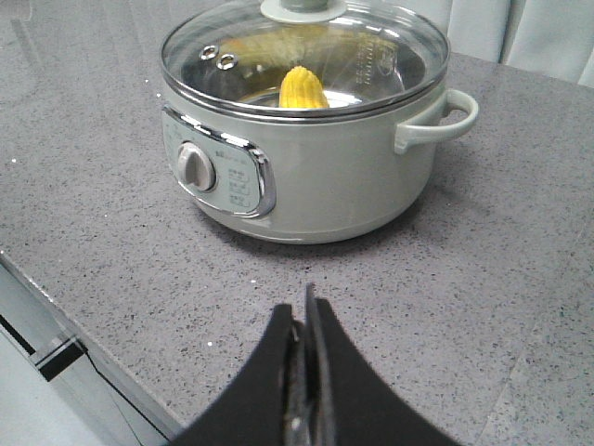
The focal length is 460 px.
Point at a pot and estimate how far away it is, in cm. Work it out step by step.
Location: (279, 174)
Edge pixels: (163, 121), (474, 121)
Apparent span = 474 - 163 = 311 px
True span: about 23.1 cm
Depth = focal length * true span / apparent span = 460 * 23.1 / 311 = 34.2 cm
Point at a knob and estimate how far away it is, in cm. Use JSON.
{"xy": [195, 164], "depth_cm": 34.5}
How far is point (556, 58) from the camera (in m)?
0.630
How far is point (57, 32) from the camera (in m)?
0.819
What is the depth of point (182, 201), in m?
0.460
